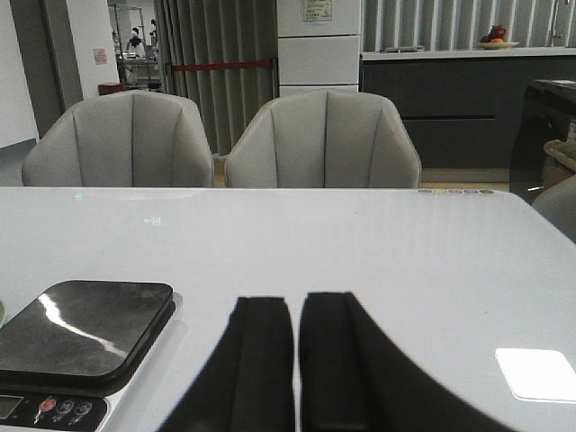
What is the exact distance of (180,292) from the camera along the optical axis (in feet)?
1.74

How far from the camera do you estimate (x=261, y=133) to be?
3.779 feet

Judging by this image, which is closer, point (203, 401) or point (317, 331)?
point (203, 401)

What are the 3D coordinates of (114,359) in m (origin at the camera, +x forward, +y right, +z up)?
(0.361, -0.138, -0.125)

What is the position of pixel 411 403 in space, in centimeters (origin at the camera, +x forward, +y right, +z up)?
(7.4, 2.1, -3.3)

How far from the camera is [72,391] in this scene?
34.5 cm

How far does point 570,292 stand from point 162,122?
39.52 inches

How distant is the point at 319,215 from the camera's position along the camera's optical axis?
29.75 inches

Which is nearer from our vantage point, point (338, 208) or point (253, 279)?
point (253, 279)

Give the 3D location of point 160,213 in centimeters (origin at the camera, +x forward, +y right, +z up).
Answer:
(78.4, -22.0, -1.5)

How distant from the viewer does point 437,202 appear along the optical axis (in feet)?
2.62

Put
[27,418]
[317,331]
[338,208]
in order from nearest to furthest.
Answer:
[317,331] → [27,418] → [338,208]

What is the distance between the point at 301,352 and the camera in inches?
4.12

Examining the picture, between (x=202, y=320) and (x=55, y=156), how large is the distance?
2.921ft

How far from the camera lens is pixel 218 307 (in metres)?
0.50

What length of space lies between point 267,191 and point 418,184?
369 millimetres

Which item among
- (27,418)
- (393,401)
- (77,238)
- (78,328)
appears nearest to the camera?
(393,401)

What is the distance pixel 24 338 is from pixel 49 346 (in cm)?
2.9

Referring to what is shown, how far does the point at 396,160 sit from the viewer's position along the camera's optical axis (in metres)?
1.04

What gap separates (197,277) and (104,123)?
0.82 m

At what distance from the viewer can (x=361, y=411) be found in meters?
0.08

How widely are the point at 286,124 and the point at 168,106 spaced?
1.063 feet
